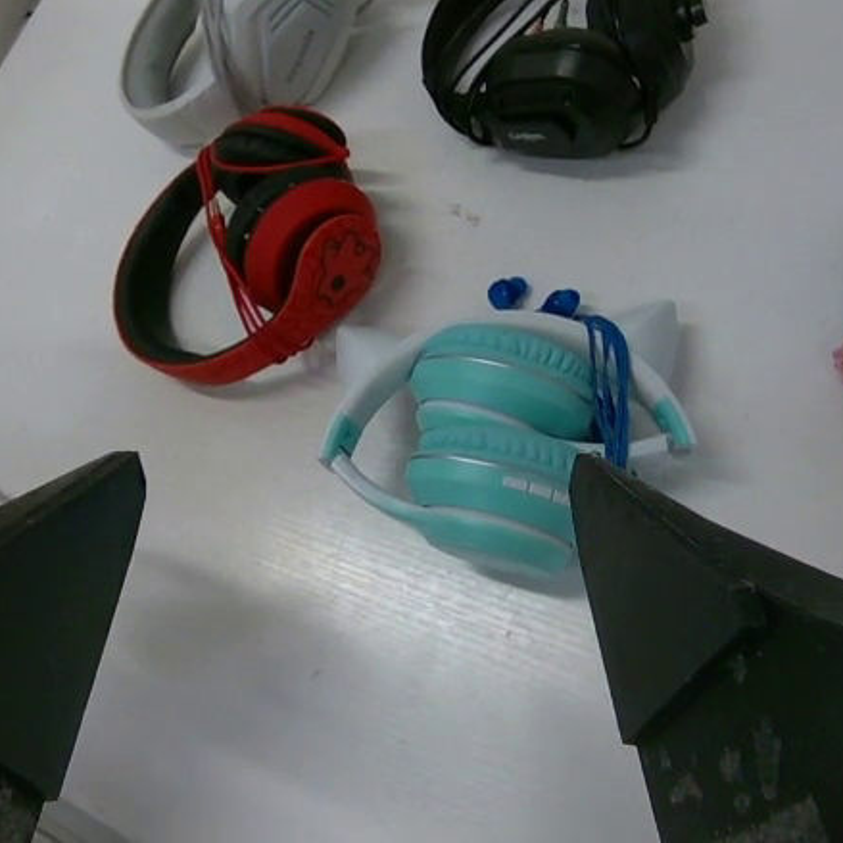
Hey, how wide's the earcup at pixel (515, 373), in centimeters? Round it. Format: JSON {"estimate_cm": 4}
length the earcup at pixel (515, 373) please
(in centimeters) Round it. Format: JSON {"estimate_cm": 8}
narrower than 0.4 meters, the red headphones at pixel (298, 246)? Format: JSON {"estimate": true}
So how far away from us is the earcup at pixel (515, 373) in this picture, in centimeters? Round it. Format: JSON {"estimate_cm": 32}
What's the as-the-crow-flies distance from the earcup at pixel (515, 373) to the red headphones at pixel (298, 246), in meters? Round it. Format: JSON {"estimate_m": 0.15}
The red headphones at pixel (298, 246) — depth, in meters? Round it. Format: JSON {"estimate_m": 0.40}
